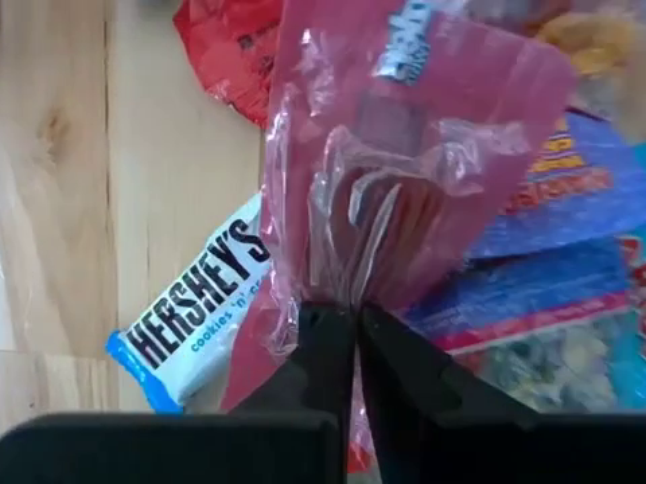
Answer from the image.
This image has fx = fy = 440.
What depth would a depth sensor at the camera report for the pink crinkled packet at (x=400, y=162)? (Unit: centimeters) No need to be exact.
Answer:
10 cm
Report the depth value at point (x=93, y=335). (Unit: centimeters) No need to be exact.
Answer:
14 cm
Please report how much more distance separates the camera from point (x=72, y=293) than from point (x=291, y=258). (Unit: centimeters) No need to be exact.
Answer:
3 cm
